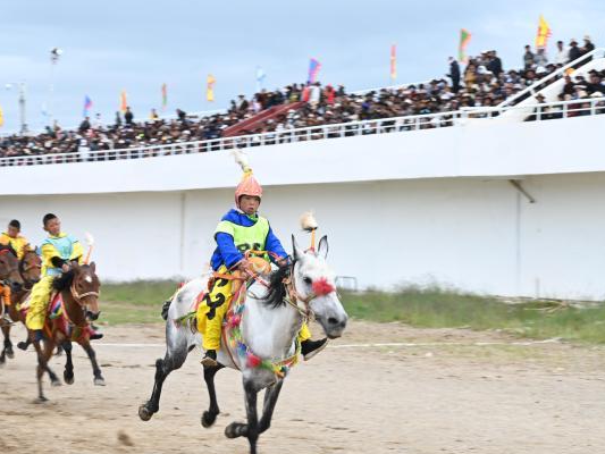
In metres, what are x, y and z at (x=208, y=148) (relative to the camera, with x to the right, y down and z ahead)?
(-3.37, -2.82, 34.06)

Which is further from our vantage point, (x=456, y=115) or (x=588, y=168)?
(x=456, y=115)

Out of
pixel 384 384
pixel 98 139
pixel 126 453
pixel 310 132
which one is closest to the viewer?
pixel 126 453

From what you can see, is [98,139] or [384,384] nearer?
[384,384]

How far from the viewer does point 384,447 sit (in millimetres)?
9531

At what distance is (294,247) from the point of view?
7.91m

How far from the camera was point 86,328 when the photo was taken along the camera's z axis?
12899 millimetres

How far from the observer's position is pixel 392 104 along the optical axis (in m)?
29.3

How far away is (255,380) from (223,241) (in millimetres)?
1363

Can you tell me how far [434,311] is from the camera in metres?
23.2

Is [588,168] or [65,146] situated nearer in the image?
[588,168]

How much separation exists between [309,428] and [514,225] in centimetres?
1506

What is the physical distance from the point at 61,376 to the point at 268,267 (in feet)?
24.4

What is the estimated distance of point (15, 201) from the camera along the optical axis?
44.6m

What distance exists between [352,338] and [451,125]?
29.6 ft

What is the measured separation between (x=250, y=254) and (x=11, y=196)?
124ft

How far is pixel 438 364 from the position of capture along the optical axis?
16089 mm

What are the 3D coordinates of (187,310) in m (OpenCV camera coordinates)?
(-1.19, 0.87, 9.93)

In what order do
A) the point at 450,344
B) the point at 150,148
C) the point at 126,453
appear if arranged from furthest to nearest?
the point at 150,148
the point at 450,344
the point at 126,453

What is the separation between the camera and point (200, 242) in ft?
117

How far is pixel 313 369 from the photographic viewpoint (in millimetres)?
15915

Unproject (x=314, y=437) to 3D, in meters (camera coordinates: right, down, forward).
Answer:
(0.13, 2.23, 10.06)

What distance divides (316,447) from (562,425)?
3.05 meters
